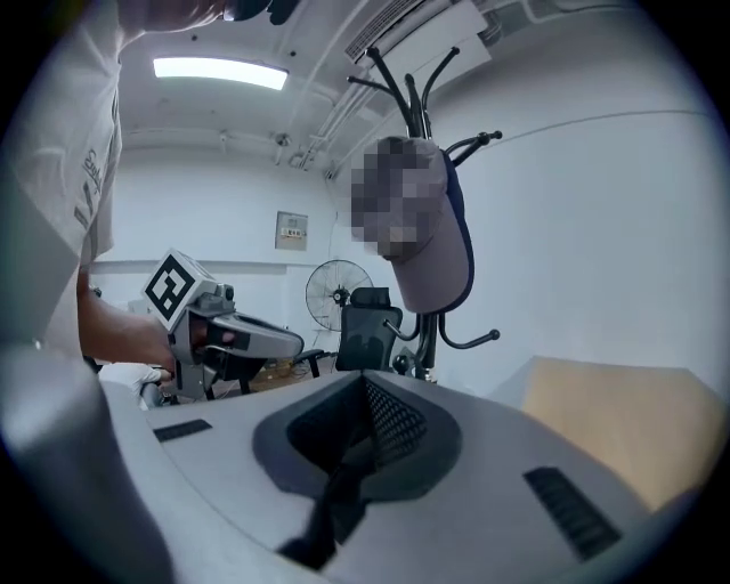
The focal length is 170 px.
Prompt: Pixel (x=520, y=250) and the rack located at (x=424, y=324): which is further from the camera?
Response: Probably pixel (x=520, y=250).

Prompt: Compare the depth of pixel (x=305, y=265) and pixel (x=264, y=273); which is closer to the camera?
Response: Pixel (x=264, y=273) is in front.

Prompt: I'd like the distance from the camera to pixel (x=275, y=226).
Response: The camera is 2.06 m from pixel (x=275, y=226).

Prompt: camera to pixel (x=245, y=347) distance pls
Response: 0.15 m, roughly.

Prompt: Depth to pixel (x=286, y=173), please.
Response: About 2.08 m.

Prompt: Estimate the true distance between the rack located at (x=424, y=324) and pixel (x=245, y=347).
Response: Best guess: 0.27 m.

